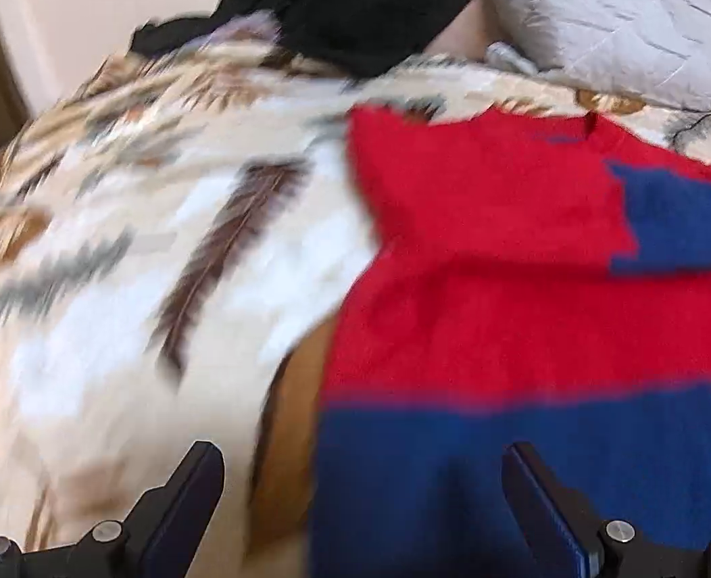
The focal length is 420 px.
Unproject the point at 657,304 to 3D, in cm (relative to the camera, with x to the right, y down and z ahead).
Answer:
(16.9, 0.4, 18.8)

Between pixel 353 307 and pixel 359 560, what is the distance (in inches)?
4.35

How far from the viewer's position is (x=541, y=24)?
0.401 meters

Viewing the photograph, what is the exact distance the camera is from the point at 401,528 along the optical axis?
0.123 m

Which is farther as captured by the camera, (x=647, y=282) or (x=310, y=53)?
(x=310, y=53)

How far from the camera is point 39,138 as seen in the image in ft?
1.511

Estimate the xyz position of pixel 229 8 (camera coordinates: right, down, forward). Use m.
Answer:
(-0.246, -0.564, 0.658)

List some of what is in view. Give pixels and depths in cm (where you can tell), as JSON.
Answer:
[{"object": "grey quilted pillow", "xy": [632, 7]}, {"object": "leaf-patterned blanket", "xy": [105, 277], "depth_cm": 24.2}]

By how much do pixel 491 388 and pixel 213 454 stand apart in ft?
0.366

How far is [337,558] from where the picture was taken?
0.117m

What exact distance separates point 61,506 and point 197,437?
78 millimetres

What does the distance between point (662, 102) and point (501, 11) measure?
0.826 ft

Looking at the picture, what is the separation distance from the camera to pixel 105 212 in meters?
0.304

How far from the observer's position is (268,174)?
30.9 centimetres

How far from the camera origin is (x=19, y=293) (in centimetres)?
23.9

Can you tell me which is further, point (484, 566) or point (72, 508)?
point (72, 508)

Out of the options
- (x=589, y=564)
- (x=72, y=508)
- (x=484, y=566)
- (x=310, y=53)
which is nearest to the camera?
(x=589, y=564)

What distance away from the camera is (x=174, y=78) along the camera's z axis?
50.6 centimetres
